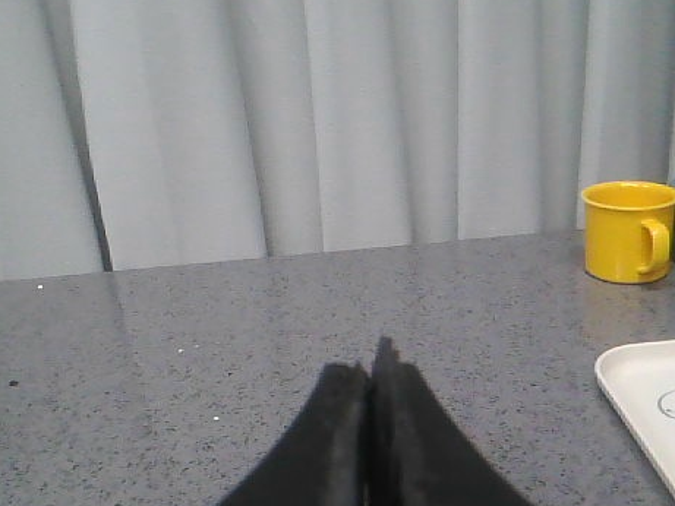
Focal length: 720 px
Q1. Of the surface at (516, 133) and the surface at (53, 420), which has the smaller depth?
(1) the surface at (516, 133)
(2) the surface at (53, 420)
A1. 2

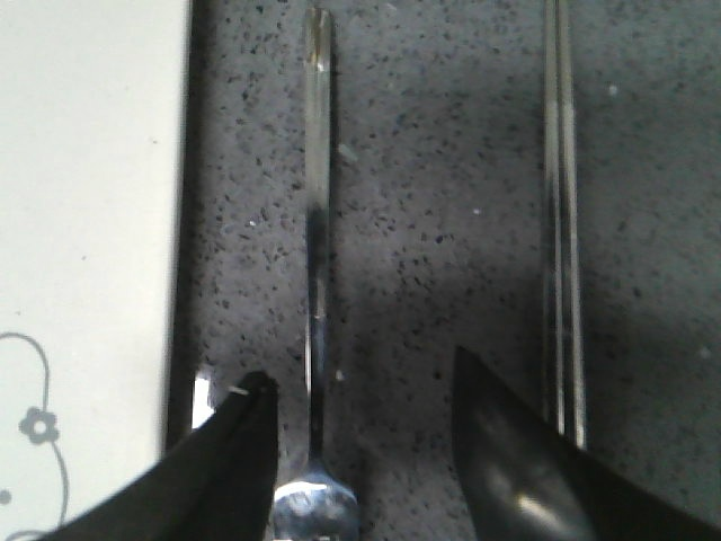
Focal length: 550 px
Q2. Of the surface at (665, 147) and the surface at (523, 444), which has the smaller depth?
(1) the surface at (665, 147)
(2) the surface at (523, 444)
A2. 2

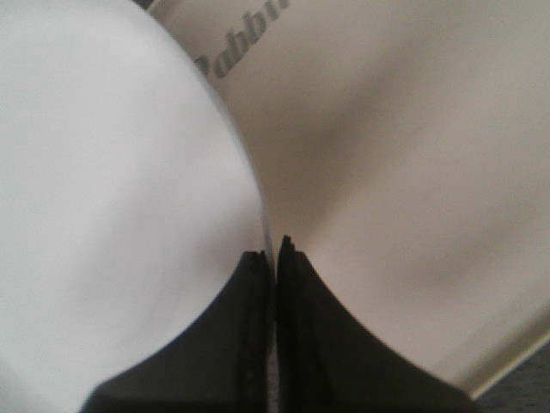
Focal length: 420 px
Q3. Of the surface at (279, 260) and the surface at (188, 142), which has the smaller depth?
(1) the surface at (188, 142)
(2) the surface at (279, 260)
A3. 2

